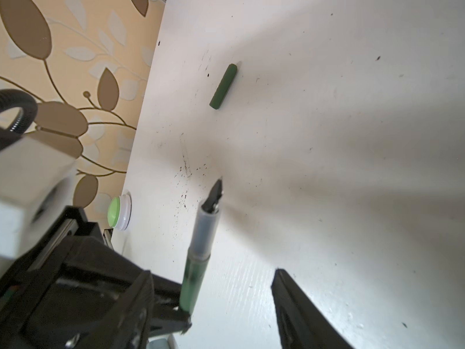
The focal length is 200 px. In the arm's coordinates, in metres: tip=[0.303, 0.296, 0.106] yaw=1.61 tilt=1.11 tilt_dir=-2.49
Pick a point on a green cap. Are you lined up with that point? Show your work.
Green cap: pixel (223, 86)
Going straight down, the gripper lands at: (303, 266)
Offset right in the picture ~ -0.067 m
Offset up in the picture ~ 0.205 m
Picture right, in the arm's axes = (cos(yaw), sin(yaw)) = (cos(1.61), sin(1.61)) = (-0.039, 0.999)
Picture up, in the arm's axes = (-sin(yaw), cos(yaw)) = (-0.999, -0.039)
Move = offset right * picture right + offset up * picture up = -0.067 * (-0.039, 0.999) + 0.205 * (-0.999, -0.039) = (-0.202, -0.075) m
Goal = tip + move = (0.303, 0.296) + (-0.202, -0.075) = (0.101, 0.221) m
Distance to move = sqrt((-0.202)**2 + (-0.075)**2) = 0.215 m
Lined up (within 0.02 m)? 0.215 >= 0.02, so no
